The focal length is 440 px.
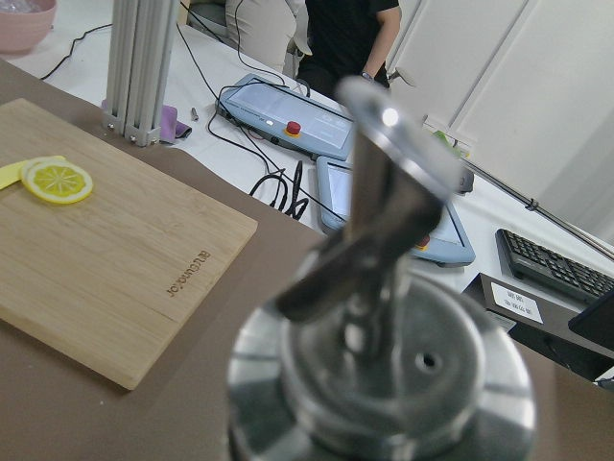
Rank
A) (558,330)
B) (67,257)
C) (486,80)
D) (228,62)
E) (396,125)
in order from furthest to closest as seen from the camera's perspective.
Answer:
1. (486,80)
2. (228,62)
3. (558,330)
4. (67,257)
5. (396,125)

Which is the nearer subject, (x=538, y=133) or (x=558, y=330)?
(x=558, y=330)

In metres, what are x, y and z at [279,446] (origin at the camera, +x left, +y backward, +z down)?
(0.010, -0.154, 0.076)

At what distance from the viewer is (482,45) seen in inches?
82.10

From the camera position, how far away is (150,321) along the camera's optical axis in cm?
37.7

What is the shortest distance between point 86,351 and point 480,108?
7.460ft

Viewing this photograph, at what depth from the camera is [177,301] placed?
15.78 inches

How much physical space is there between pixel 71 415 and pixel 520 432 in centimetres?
30.0

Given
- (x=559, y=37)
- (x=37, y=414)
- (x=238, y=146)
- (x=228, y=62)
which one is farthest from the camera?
(x=559, y=37)

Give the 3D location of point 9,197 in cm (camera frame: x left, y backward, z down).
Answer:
(28.4, -42.0, -3.0)

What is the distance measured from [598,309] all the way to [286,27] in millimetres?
1222

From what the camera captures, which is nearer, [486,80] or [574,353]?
[574,353]

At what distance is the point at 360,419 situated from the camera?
0.152 metres

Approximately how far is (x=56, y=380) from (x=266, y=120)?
679mm

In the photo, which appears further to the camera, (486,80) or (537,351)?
(486,80)

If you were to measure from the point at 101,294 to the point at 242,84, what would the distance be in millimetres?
729

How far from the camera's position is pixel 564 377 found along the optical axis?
534 millimetres

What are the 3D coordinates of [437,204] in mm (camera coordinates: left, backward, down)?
(-36, -122, -7)

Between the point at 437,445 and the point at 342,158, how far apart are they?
787 mm

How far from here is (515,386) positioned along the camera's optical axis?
0.167 m

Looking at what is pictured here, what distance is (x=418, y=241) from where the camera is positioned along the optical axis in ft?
0.435

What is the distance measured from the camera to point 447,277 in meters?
0.778

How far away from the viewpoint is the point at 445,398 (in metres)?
0.158
